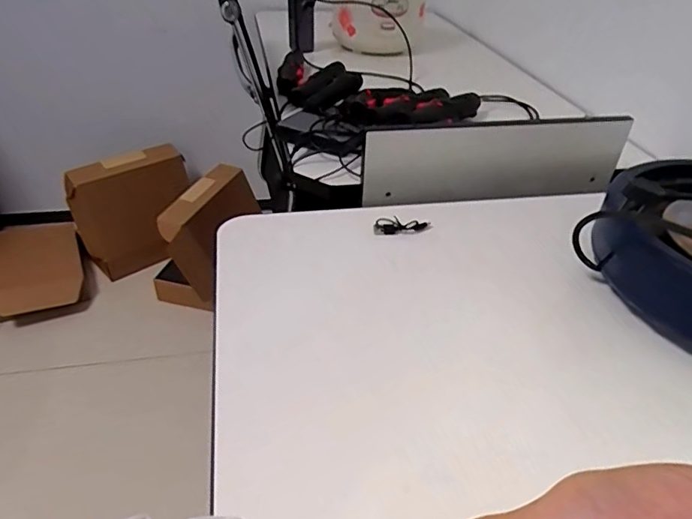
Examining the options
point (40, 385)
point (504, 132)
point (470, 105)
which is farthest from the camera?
point (40, 385)

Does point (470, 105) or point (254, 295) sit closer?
point (254, 295)

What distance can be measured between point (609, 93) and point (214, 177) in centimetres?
119.4

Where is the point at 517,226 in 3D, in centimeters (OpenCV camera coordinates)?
(21.7, -4.1, 65.7)

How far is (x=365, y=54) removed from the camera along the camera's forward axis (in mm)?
1225

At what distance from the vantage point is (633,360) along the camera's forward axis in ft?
1.869

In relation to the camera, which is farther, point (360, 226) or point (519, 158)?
point (519, 158)

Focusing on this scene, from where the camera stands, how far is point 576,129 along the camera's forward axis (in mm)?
730

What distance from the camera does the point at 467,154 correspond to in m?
0.722

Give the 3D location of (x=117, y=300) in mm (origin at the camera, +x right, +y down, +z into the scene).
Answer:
(-674, 121, 1534)

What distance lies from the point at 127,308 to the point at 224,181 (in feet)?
1.515

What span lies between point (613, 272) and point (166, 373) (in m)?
1.205

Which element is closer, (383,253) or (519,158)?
(383,253)

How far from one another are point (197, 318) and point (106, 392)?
304 millimetres

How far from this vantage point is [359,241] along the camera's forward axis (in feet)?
2.080

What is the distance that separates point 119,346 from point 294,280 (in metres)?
0.968

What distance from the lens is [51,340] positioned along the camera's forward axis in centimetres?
142.7

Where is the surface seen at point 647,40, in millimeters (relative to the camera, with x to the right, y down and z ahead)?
(832, -606, 1436)

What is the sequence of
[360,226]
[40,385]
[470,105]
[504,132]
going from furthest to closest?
[40,385]
[470,105]
[504,132]
[360,226]

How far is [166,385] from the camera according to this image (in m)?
1.443

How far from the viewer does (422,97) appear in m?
0.905

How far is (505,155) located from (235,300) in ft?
1.387

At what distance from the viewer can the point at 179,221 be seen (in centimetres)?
142.5
